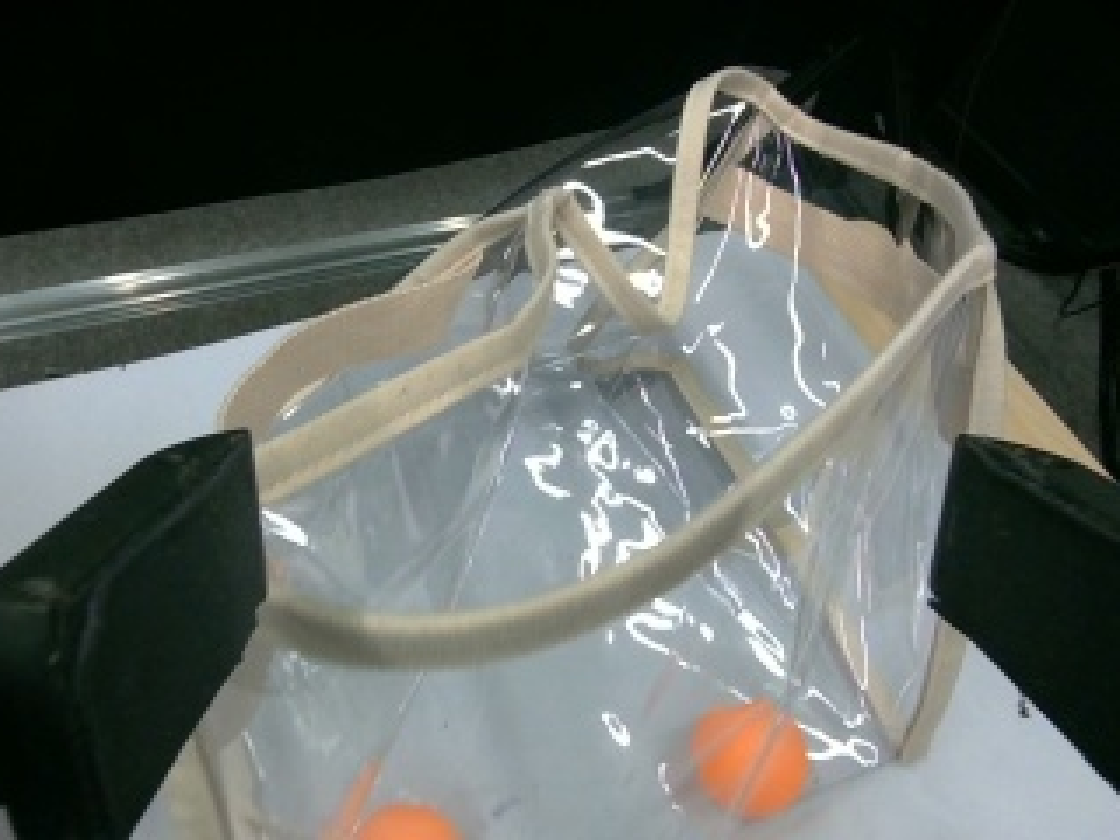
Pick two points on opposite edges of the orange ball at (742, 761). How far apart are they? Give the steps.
Real size ~ 4.2 cm
Edges: (698, 776), (801, 742)
Size in the image = sqrt((801 - 698)**2 + (776 - 742)**2) = 108 px
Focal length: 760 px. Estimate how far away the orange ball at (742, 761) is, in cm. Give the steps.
Distance = focal length * real size / size in the image = 760 * 4.2 / 108 = 29.6 cm
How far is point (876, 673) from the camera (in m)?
0.308
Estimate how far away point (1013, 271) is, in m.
1.419
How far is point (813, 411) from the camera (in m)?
0.384
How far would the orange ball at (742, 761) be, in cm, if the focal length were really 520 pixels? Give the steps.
Distance = focal length * real size / size in the image = 520 * 4.2 / 108 = 20.2 cm
